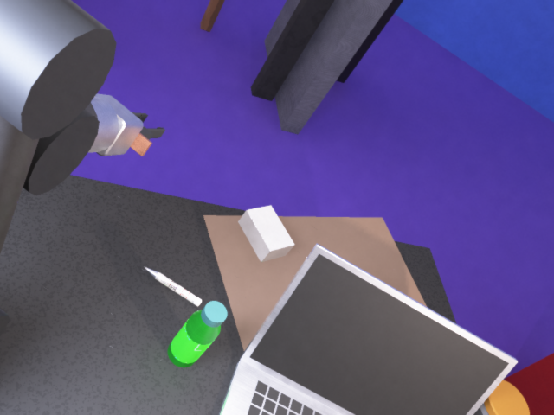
depth at the bottle @ <196, 335> ... 27.8 inches.
depth at pixel <277, 411> ... 30.6 inches.
depth at pixel <509, 347> ... 88.4 inches.
depth at the box @ <266, 233> ... 37.1 inches.
